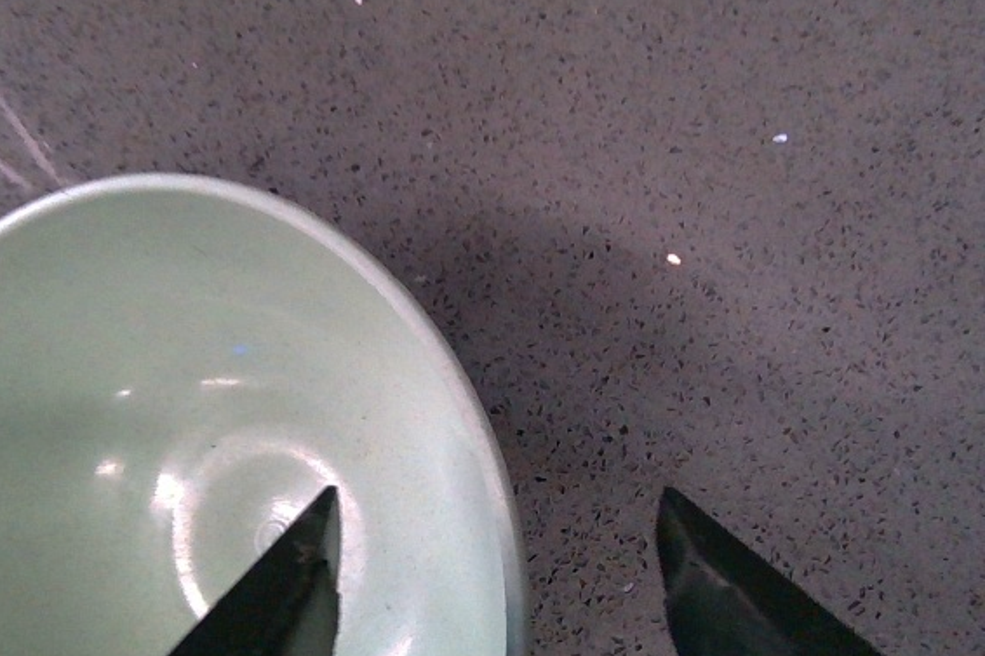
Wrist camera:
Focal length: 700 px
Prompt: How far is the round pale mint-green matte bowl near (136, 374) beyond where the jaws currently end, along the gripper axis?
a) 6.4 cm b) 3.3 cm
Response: a

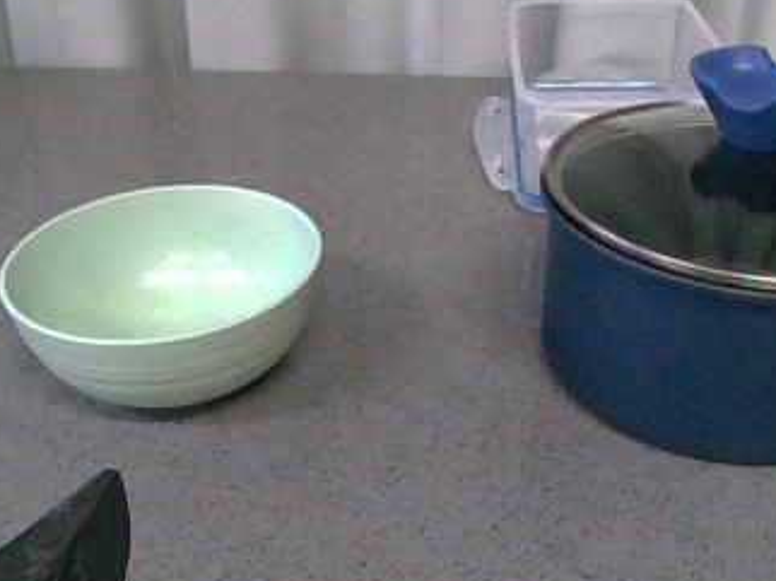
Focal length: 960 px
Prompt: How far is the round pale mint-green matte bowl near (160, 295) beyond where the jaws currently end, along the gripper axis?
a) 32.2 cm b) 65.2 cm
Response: a

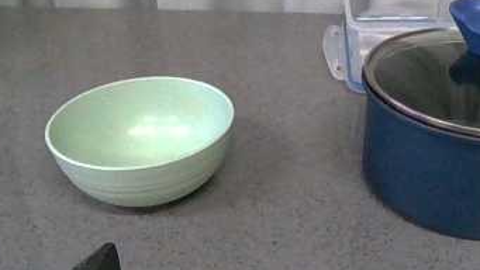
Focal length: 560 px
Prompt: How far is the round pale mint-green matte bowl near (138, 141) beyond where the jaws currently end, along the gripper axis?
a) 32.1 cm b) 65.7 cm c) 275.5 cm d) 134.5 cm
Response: a

